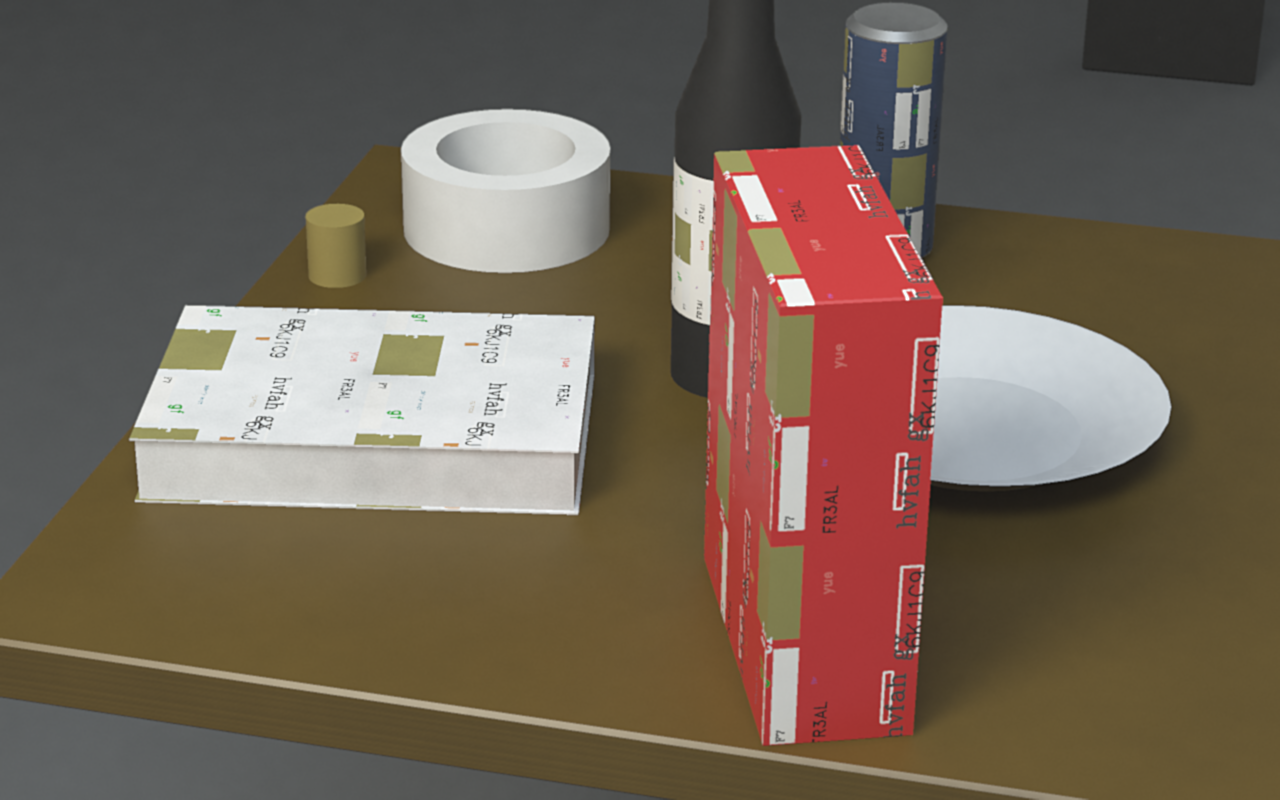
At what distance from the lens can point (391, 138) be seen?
11.332 feet

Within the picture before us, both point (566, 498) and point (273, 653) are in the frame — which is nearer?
point (273, 653)

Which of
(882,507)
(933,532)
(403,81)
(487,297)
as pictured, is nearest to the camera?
(882,507)

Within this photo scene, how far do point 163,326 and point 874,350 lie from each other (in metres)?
2.060

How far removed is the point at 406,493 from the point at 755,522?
9.00 inches

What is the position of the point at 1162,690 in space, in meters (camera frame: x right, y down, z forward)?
(0.213, 0.119, 1.121)

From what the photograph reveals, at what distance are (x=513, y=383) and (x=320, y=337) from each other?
4.15 inches

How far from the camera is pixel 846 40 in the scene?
1439 mm

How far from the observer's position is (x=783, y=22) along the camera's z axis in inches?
151.40

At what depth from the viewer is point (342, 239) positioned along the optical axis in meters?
1.438

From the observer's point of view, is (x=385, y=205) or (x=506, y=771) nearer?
(x=506, y=771)

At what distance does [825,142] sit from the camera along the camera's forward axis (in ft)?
11.346

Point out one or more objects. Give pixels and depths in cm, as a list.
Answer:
- cylinder [336, 245]: 143.9 cm
- can [897, 106]: 143.2 cm

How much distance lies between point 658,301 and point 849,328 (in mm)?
445

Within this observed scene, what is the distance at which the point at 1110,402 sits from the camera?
132.0 cm

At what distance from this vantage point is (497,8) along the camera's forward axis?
3.883m

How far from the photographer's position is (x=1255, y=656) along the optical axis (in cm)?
114.5

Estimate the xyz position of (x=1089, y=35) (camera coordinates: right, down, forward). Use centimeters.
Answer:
(60.0, -48.6, 366.6)
